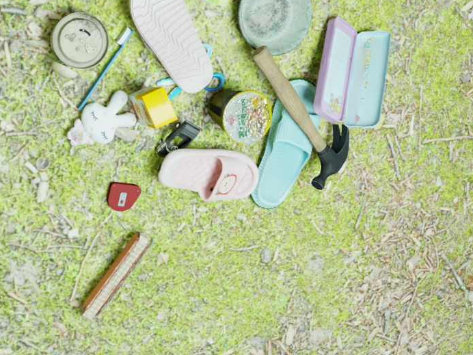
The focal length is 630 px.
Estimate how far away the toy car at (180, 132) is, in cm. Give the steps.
Edges: (193, 123), (161, 157)
True span ≈ 8.4 cm
Span in the image = √((193 - 161)² + (157 - 123)²) = 47 px
Depth = focal length × true span / span in the image = 630 × 8.4 / 47 = 112.6 cm
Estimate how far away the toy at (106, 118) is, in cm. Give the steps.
Edges: (70, 143), (135, 114)
True span ≈ 12.4 cm
Span in the image = √((135 - 70)² + (143 - 114)²) = 71 px
Depth = focal length × true span / span in the image = 630 × 12.4 / 71 = 110.0 cm
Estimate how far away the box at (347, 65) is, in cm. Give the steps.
Edges: (345, 21), (328, 122)
True span ≈ 20.2 cm
Span in the image = √((345 - 328)² + (122 - 21)²) = 102 px
Depth = focal length × true span / span in the image = 630 × 20.2 / 102 = 124.8 cm
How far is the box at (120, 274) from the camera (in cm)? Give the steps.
Edges: (146, 233), (84, 317)
True span ≈ 19.3 cm
Span in the image = √((146 - 84)² + (317 - 233)²) = 104 px
Depth = focal length × true span / span in the image = 630 × 19.3 / 104 = 116.9 cm
